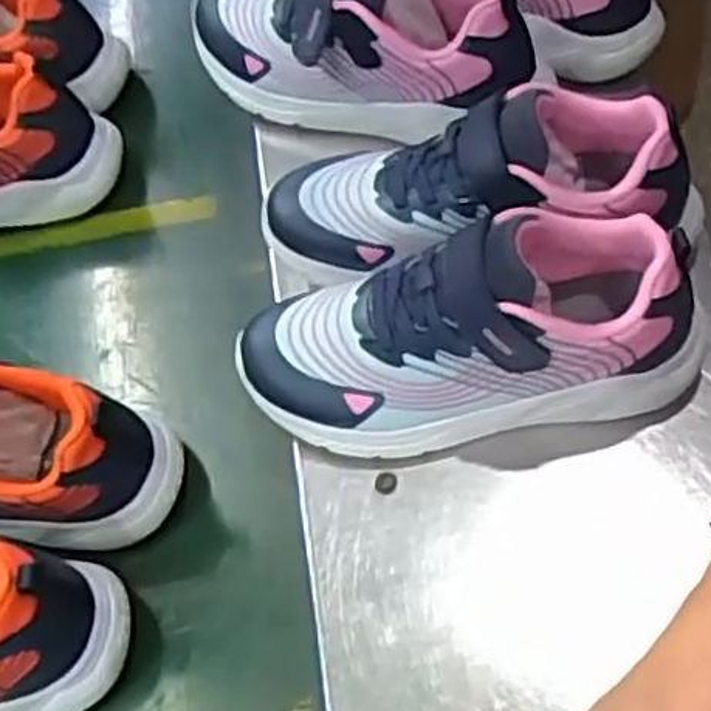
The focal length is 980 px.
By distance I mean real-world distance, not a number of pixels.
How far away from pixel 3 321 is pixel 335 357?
271 millimetres

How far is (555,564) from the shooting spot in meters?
0.505

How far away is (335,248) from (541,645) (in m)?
0.247

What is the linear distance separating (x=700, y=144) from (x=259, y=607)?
1.214 meters

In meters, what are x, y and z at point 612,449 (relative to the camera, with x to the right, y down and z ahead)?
(0.142, 0.052, 0.530)

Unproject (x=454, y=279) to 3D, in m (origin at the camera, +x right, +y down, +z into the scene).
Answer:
(0.050, -0.037, 0.480)

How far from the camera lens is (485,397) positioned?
505 mm

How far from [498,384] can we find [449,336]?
0.038 meters

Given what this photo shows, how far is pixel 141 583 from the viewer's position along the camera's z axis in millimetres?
557

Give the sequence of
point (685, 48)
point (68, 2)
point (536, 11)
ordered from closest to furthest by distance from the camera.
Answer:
point (536, 11), point (68, 2), point (685, 48)

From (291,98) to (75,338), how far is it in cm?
21.3

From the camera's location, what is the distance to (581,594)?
0.497 meters

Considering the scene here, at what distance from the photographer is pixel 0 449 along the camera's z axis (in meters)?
0.554

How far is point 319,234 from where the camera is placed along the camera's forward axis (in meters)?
0.571

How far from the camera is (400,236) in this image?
1.812 feet

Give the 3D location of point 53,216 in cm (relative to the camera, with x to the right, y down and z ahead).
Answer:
(-20.2, -9.5, 69.2)

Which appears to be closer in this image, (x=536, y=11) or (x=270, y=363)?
(x=270, y=363)

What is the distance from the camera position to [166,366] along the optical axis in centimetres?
63.6

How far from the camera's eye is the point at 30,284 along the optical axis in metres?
0.686

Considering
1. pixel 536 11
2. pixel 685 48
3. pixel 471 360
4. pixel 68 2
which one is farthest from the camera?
pixel 685 48

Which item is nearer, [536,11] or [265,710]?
[265,710]

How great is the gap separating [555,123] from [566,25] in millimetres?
128

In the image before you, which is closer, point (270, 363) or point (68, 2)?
point (270, 363)
